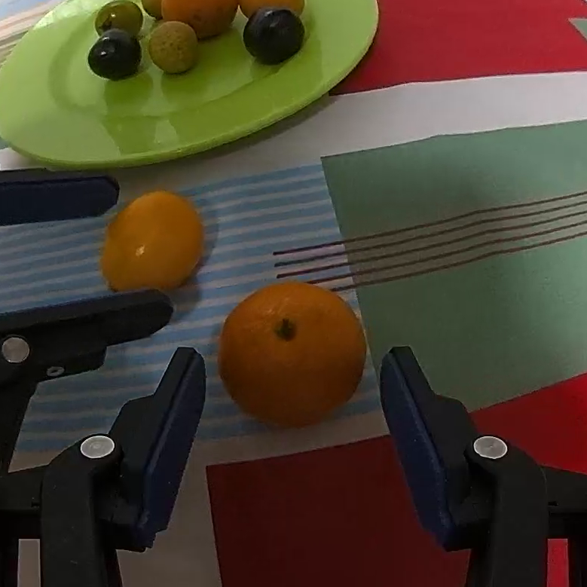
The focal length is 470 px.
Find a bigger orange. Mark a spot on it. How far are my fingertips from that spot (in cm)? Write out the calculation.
Where the fingertips would meet: at (296, 362), depth ~ 12.9 cm
Bigger orange: at (291, 342), depth ~ 11.0 cm
Forward = object depth - fingertip depth = 11.0 - 12.9 = -1.9 cm
Right of the fingertips ~ -0.1 cm
Down from the fingertips ~ -1.0 cm
Straight-line distance = sqrt(forward**2 + right**2 + down**2) = sqrt((-1.9)**2 + (-0.1)**2 + (-1.0)**2) = 2.1 cm
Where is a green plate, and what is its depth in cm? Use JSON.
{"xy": [61, 114], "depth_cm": 20.6}
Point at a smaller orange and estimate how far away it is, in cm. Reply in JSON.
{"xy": [154, 243], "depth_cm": 14.0}
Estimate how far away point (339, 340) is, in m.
0.113
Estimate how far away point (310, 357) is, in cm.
10.9
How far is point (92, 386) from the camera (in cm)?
14.0
